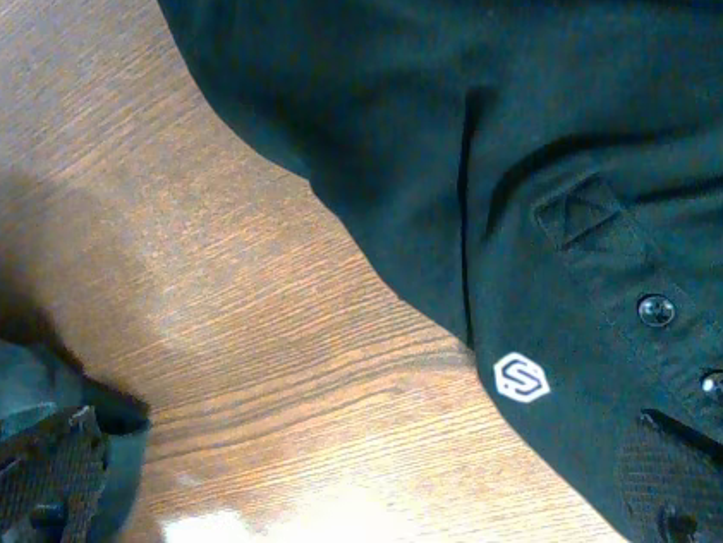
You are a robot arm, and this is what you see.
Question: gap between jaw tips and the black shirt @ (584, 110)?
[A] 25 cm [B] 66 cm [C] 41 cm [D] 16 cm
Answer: [D] 16 cm

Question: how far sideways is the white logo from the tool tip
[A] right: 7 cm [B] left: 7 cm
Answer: [A] right: 7 cm

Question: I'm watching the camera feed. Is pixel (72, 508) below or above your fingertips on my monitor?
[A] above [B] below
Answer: [B] below

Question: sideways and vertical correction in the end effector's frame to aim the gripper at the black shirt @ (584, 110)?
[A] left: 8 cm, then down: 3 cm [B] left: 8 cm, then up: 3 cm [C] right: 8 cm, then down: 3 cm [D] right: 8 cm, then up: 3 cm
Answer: [D] right: 8 cm, then up: 3 cm

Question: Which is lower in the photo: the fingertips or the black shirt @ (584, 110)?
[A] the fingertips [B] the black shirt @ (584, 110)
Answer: [A] the fingertips

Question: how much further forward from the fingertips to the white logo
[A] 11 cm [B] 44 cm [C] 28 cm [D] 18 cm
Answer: [A] 11 cm

